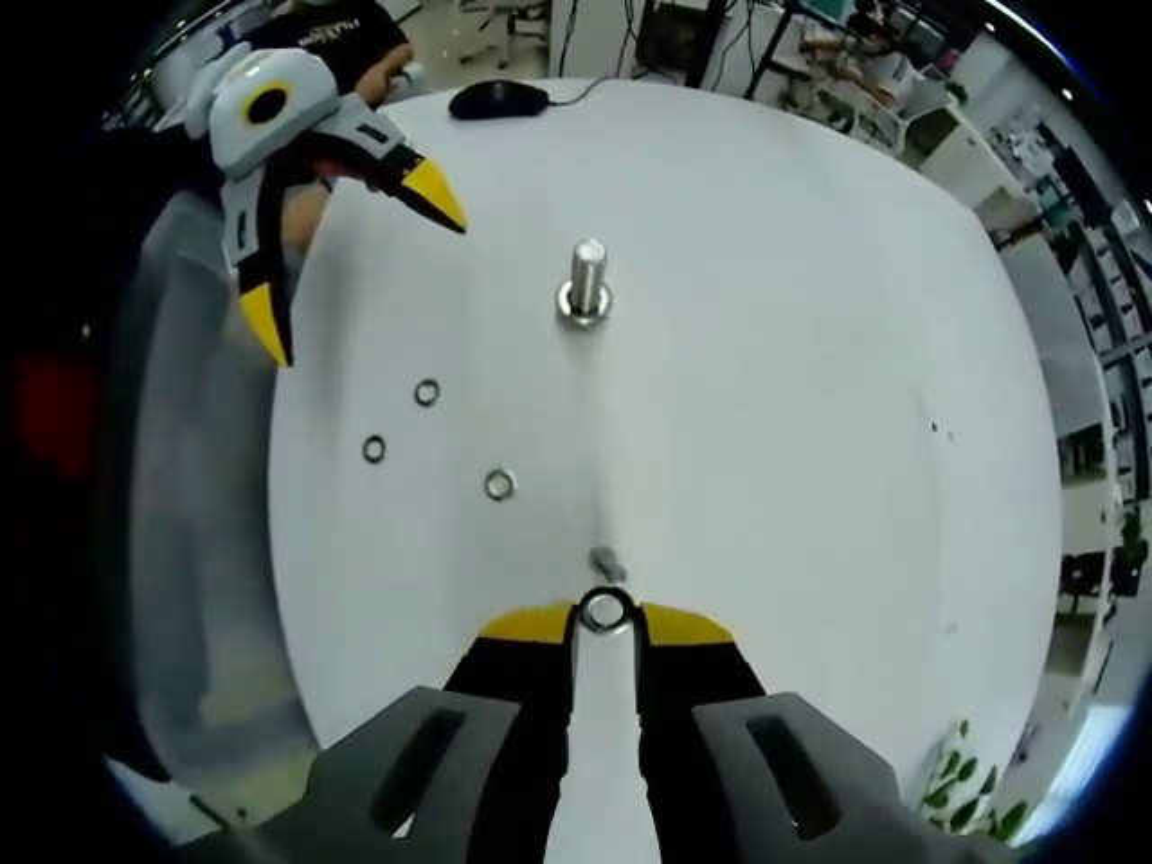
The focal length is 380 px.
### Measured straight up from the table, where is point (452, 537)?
It's 0 millimeters up.

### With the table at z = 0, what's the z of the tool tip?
The tips are 95 millimeters up.

